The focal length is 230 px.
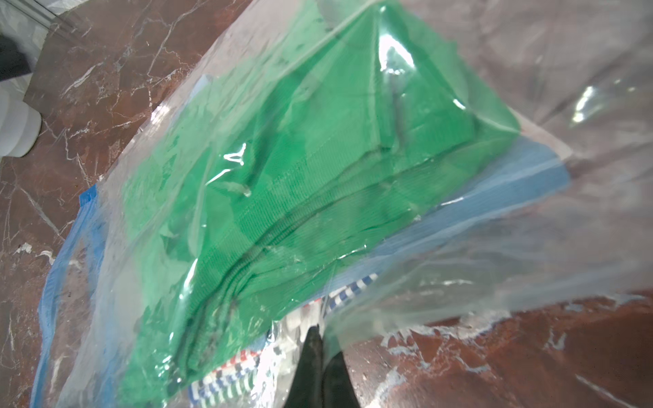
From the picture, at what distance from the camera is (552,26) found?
0.156 m

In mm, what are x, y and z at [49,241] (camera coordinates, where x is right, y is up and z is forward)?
(-401, -50, 339)

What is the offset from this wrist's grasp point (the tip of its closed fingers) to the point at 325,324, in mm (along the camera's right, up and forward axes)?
(3, -28, 68)

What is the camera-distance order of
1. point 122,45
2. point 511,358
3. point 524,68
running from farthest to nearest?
point 122,45
point 524,68
point 511,358

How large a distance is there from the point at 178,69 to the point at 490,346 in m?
0.423

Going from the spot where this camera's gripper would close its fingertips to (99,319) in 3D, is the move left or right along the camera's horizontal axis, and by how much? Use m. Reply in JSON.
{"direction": "left", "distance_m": 0.253}

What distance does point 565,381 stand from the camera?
0.122 m

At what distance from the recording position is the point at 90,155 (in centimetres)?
34.8

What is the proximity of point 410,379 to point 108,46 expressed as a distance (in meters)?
0.614

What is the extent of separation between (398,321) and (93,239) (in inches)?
15.03

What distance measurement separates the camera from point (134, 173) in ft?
0.966

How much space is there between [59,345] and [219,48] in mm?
397

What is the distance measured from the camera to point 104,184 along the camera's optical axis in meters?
0.318

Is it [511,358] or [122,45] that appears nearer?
[511,358]

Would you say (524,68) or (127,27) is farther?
(127,27)

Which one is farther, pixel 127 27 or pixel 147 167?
pixel 127 27

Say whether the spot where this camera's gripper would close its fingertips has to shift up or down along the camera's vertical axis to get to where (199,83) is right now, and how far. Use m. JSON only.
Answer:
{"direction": "up", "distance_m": 0.191}

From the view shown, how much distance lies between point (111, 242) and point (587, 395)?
17.02 inches

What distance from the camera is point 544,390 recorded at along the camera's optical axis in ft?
0.407

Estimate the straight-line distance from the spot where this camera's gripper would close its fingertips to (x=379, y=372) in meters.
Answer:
0.090

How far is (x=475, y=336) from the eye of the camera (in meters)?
0.140

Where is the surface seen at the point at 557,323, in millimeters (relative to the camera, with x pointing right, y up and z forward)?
(133, -61, 128)

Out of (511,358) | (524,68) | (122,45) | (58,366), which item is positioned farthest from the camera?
(122,45)

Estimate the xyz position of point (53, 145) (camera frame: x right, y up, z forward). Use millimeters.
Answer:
(-464, 99, 398)

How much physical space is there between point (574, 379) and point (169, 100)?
0.436 m

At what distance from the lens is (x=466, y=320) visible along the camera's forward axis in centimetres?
14.3

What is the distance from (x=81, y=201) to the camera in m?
0.330
